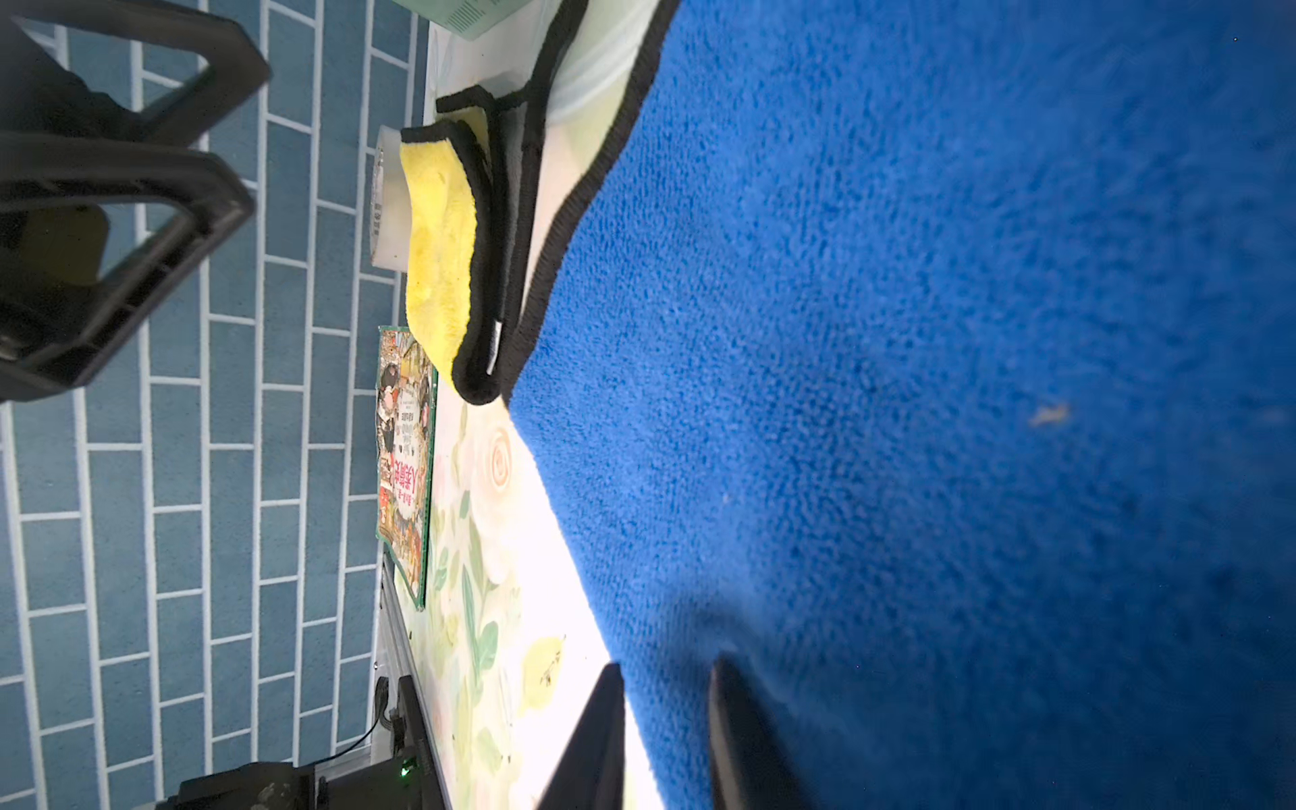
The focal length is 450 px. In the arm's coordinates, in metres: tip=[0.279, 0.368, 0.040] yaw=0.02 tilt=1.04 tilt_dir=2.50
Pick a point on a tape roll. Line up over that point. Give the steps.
Tape roll: at (386, 204)
Spot straight below the gripper: (662, 677)
Gap right in the picture ~ -0.290 m
Gap up in the picture ~ 0.218 m
Picture right, in the arm's axes = (cos(yaw), sin(yaw)) = (cos(0.02), sin(0.02)) = (1.000, 0.020)
Picture up, in the arm's axes = (-sin(yaw), cos(yaw)) = (-0.020, 1.000)
Move = gap right * picture right + gap up * picture up = -0.290 * (1.000, 0.020) + 0.218 * (-0.020, 1.000) = (-0.294, 0.212) m
Target = tip + move = (0.279, 0.368) + (-0.294, 0.212) = (-0.015, 0.580) m
Distance to move = sqrt((-0.294)**2 + 0.212**2) = 0.362 m
Lined up to begin with (within 0.02 m)? 0.362 >= 0.02, so no
